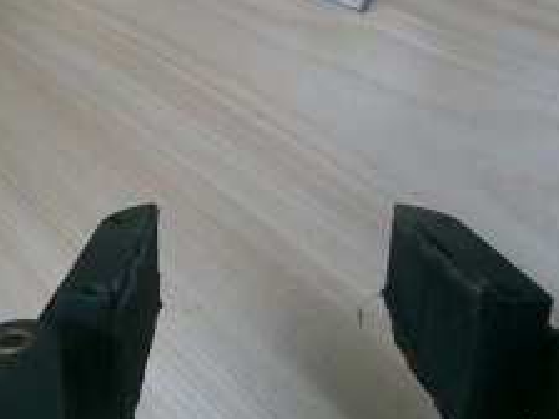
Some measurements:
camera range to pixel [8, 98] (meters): 0.216
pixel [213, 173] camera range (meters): 0.177
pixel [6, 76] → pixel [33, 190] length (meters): 0.063
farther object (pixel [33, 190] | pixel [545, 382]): pixel [33, 190]
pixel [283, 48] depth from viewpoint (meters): 0.190
